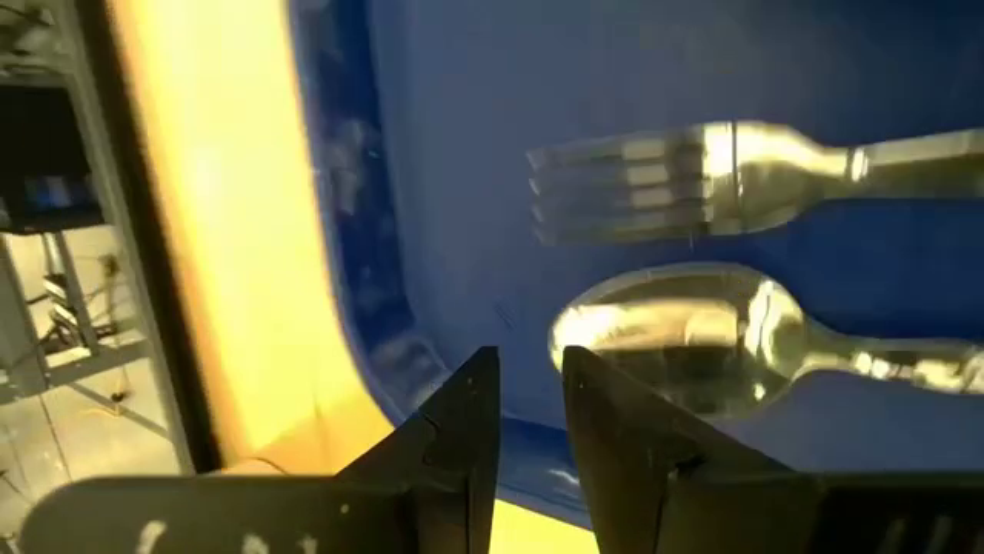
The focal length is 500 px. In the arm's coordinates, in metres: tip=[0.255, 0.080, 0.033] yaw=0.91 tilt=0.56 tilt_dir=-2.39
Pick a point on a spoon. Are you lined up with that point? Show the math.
Spoon: pixel (694, 333)
Going straight down, the gripper lands at: (583, 335)
Error right in the picture ~ 0.026 m
Error up in the picture ~ 0.004 m
Picture right, in the arm's axes = (cos(yaw), sin(yaw)) = (cos(0.91), sin(0.91)) = (0.614, 0.790)
Picture up, in the arm's axes = (-sin(yaw), cos(yaw)) = (-0.790, 0.614)
Move = error right * picture right + error up * picture up = 0.026 * (0.614, 0.790) + 0.004 * (-0.790, 0.614) = (0.013, 0.023) m
Goal = tip + move = (0.255, 0.080) + (0.013, 0.023) = (0.268, 0.103) m
Distance to move = sqrt(0.013**2 + 0.023**2) = 0.026 m
Lined up (within 0.02 m)? 0.026 >= 0.02, so no
